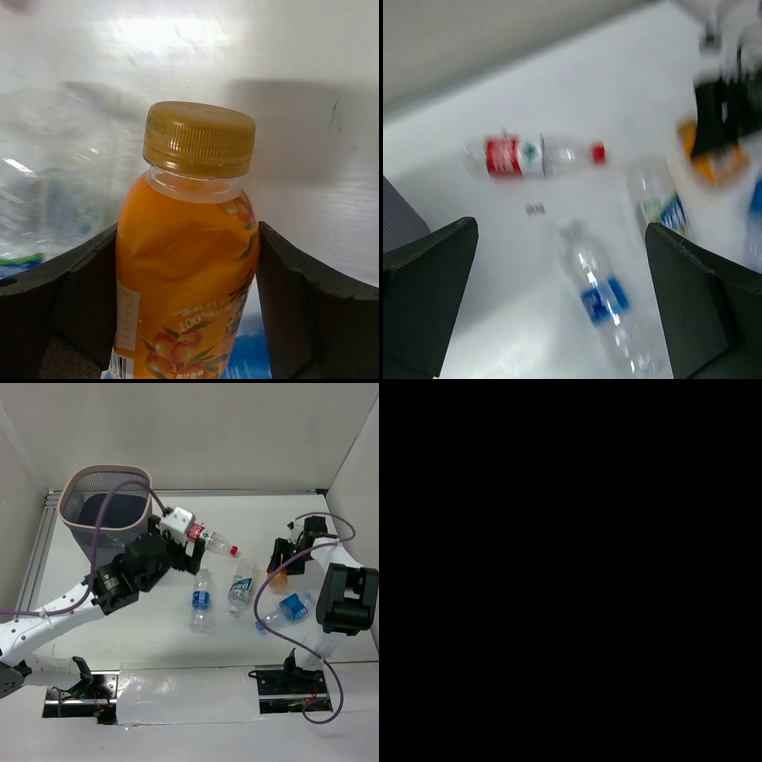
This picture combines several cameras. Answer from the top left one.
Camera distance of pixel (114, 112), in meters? 0.187 meters.
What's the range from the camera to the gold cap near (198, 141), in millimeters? 95 millimeters.
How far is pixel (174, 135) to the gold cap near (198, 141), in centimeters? 0.8 centimeters.
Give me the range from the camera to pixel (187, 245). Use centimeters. 10.1 centimeters.
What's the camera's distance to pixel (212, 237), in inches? 4.0 inches.
